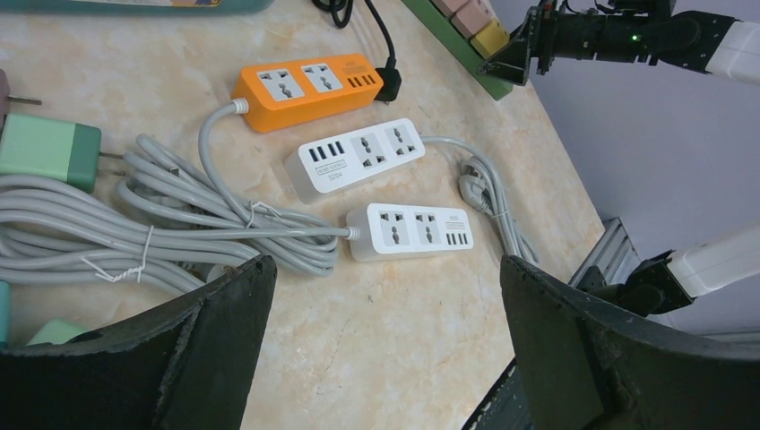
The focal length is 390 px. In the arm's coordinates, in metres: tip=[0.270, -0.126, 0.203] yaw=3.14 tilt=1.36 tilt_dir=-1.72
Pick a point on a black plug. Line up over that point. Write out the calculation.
Black plug: pixel (389, 73)
Where the gripper would land: (245, 330)
Offset right in the image ~ 0.109 m
Offset up in the image ~ 0.292 m
Image right, in the arm's axes = (cos(yaw), sin(yaw)) = (cos(3.14), sin(3.14)) = (-1.000, 0.002)
Image up, in the arm's axes = (-sin(yaw), cos(yaw)) = (-0.002, -1.000)
Move = offset right * image right + offset up * image up = 0.109 * (-1.000, 0.002) + 0.292 * (-0.002, -1.000) = (-0.110, -0.292) m
New position = tip + move = (0.270, -0.126) + (-0.110, -0.292) = (0.160, -0.418) m
Distance to move = sqrt((-0.110)**2 + (-0.292)**2) = 0.312 m
Lined up before moving (within 0.02 m)? 0.312 >= 0.02, so no
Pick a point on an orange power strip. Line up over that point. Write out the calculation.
Orange power strip: pixel (297, 91)
Where the gripper would land: (245, 330)
Offset right in the image ~ 0.003 m
Offset up in the image ~ 0.203 m
Image right, in the arm's axes = (cos(yaw), sin(yaw)) = (cos(3.14), sin(3.14)) = (-1.000, 0.002)
Image up, in the arm's axes = (-sin(yaw), cos(yaw)) = (-0.002, -1.000)
Move = offset right * image right + offset up * image up = 0.003 * (-1.000, 0.002) + 0.203 * (-0.002, -1.000) = (-0.003, -0.203) m
New position = tip + move = (0.270, -0.126) + (-0.003, -0.203) = (0.267, -0.329) m
Distance to move = sqrt((-0.003)**2 + (-0.203)**2) = 0.203 m
Lined up before moving (within 0.02 m)? 0.203 >= 0.02, so no
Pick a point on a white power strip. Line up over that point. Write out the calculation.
White power strip: pixel (344, 159)
Where the gripper would land: (245, 330)
Offset right in the image ~ 0.060 m
Offset up in the image ~ 0.158 m
Image right, in the arm's axes = (cos(yaw), sin(yaw)) = (cos(3.14), sin(3.14)) = (-1.000, 0.002)
Image up, in the arm's axes = (-sin(yaw), cos(yaw)) = (-0.002, -1.000)
Move = offset right * image right + offset up * image up = 0.060 * (-1.000, 0.002) + 0.158 * (-0.002, -1.000) = (-0.060, -0.158) m
New position = tip + move = (0.270, -0.126) + (-0.060, -0.158) = (0.210, -0.284) m
Distance to move = sqrt((-0.060)**2 + (-0.158)**2) = 0.169 m
Lined up before moving (within 0.02 m)? 0.169 >= 0.02, so no
